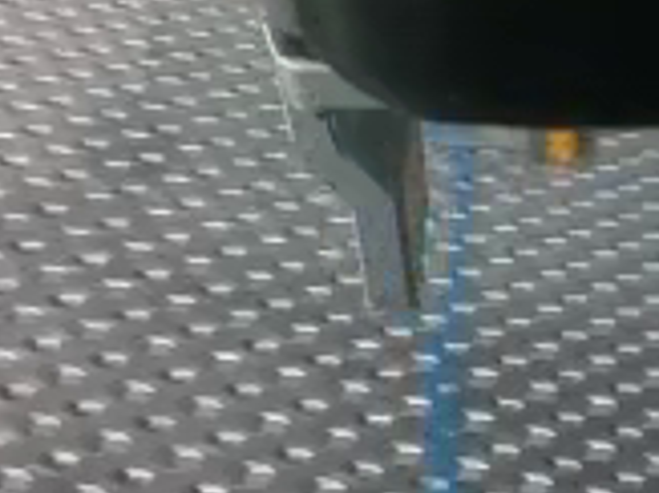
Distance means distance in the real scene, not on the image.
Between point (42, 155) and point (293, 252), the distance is 0.096 m.
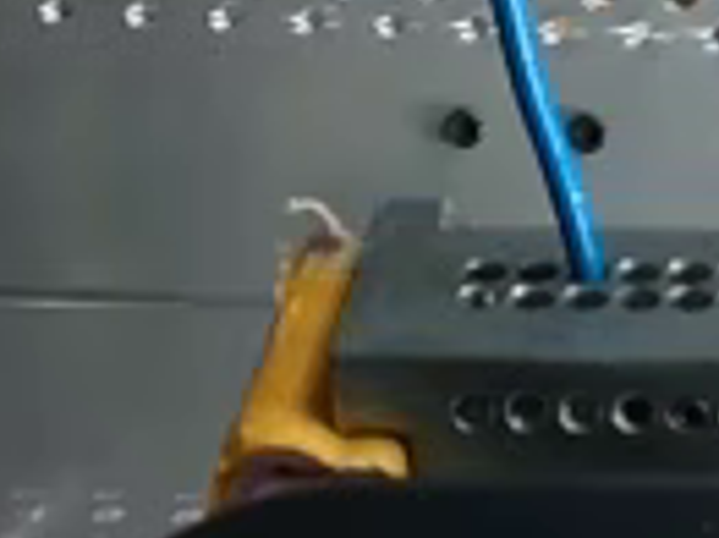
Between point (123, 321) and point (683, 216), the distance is 0.142 m.
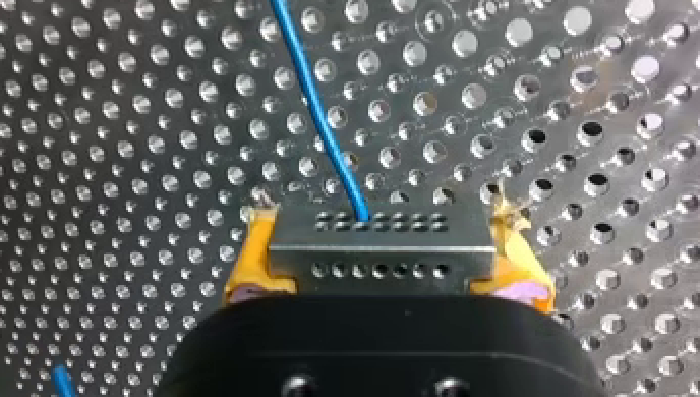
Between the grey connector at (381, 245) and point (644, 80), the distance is 0.144 m.
